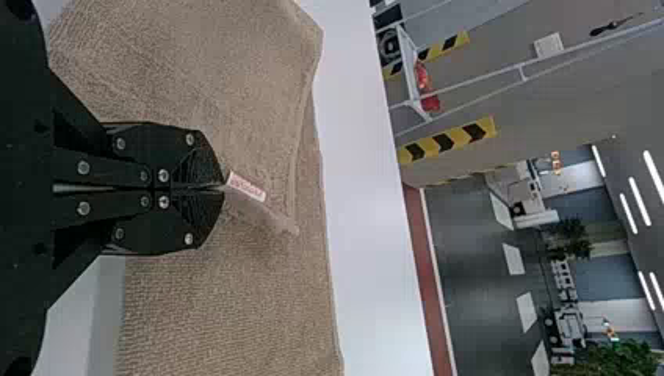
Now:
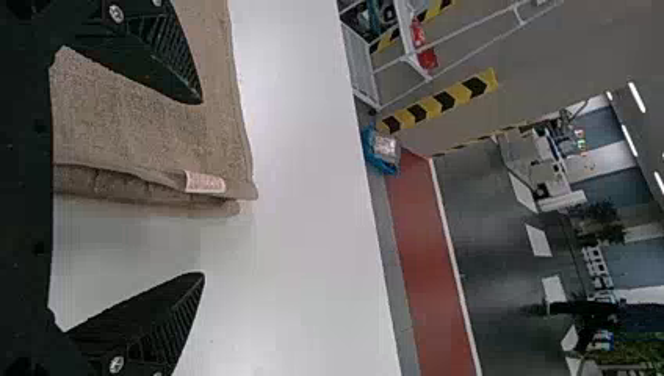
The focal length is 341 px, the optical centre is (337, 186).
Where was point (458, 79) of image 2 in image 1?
[458, 123]
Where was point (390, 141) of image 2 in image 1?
hidden
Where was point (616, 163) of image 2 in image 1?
[585, 182]
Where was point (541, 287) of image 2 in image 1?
[514, 305]
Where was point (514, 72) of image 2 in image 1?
[513, 123]
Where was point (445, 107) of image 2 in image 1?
[443, 148]
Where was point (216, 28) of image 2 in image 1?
[321, 279]
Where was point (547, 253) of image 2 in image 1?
[521, 270]
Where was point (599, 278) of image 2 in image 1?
[565, 290]
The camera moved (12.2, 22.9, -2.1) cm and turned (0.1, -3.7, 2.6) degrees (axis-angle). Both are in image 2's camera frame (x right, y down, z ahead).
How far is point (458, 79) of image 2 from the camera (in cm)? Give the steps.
Same point in image 1: (458, 123)
Lens distortion: small
Corrected for the turn = (458, 123) rotated by (-0.1, 3.7, -2.6) degrees = (480, 116)
Shift in y = 116 - 79 = 37 px
Pixels from centre = 116 - 186 = -70 px
Depth = (focal length * move down - pixels from centre * move ahead) / shift = (341 * 22.9 - (-70) * (-2.1)) / 37 = (7808.9 - 147) / 37 = 7661.9 / 37 = 207.1 cm
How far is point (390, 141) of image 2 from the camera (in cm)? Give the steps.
Same point in image 1: hidden, so can't triangulate
Depth by eye ≈ 218.9 cm
